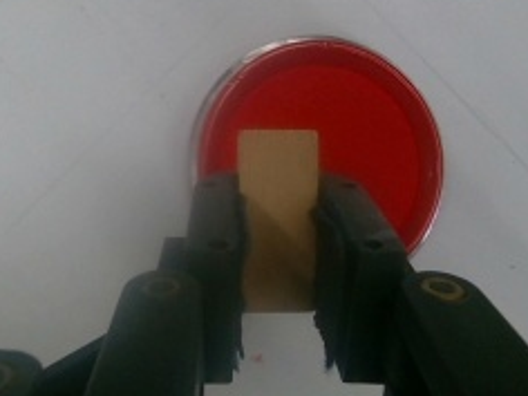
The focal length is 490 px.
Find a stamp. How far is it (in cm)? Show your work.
Pixel: (276, 218)
Edge pixels: (278, 130), (278, 312)
Apparent size = 312 - 130 = 182 px
True size ~ 3.5 cm
Depth = focal length * true size / apparent size = 490 * 3.5 / 182 = 9.4 cm
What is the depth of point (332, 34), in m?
0.164
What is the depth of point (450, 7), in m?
0.171
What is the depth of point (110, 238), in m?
0.153
